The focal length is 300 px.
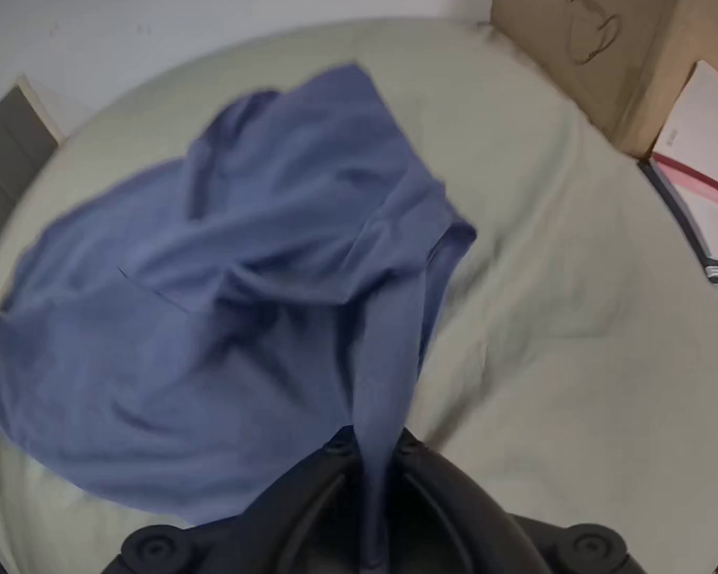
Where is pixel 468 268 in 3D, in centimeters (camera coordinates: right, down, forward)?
(6.7, -1.2, 17.5)

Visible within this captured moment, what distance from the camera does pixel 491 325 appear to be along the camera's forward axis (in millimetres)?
157

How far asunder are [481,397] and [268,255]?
137 mm

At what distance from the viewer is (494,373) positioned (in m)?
0.144

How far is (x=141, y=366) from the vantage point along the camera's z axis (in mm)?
146

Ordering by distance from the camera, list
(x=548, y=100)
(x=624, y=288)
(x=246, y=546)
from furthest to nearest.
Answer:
(x=548, y=100)
(x=624, y=288)
(x=246, y=546)

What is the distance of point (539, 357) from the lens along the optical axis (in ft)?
0.473

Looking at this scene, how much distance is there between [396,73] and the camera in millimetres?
325

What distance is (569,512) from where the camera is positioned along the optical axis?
3.94 inches

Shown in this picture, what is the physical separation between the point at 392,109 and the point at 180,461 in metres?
0.340

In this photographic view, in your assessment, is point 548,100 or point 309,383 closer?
point 309,383

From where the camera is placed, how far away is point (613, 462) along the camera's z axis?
0.107 m

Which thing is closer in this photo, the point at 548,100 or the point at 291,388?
the point at 291,388

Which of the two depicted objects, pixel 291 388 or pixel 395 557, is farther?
pixel 291 388

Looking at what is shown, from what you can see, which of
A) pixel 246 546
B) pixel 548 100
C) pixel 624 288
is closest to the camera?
pixel 246 546

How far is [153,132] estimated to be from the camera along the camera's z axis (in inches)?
13.97

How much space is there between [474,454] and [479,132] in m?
0.265

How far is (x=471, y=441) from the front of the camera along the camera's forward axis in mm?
130

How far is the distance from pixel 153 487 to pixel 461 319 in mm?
203

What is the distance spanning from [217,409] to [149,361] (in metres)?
0.057

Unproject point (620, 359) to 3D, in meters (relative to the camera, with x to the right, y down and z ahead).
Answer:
(0.163, 0.042, 0.134)

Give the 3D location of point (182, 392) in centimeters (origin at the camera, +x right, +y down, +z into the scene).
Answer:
(-9.6, 5.6, 13.7)

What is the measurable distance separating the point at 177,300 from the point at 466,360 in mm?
171
